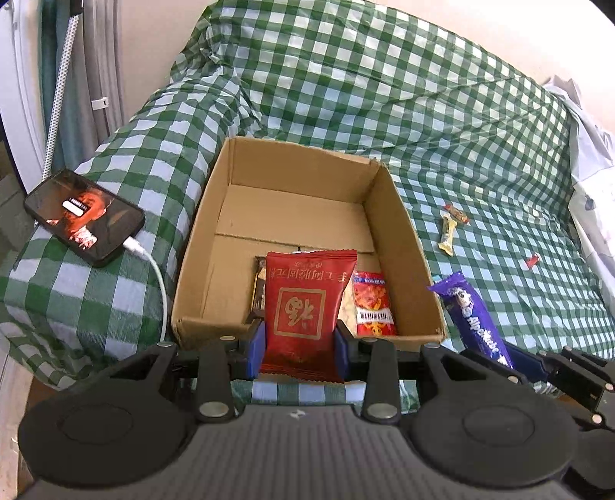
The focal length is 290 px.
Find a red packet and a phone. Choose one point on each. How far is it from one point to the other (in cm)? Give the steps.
Red packet: pixel (304, 285), depth ~ 15.1 cm
Phone: pixel (90, 219), depth ~ 22.4 cm
Gap across the image ~ 21.2 cm
Depth gap = 22.4 - 15.1 = 7.3 cm
Distance = sqrt(gap across the image**2 + depth gap**2) = sqrt(21.2**2 + 7.3**2) = 22.4 cm
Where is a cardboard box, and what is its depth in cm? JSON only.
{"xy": [270, 197], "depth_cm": 51.0}
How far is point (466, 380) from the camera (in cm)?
7.3
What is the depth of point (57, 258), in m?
0.194
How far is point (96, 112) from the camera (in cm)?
55.5
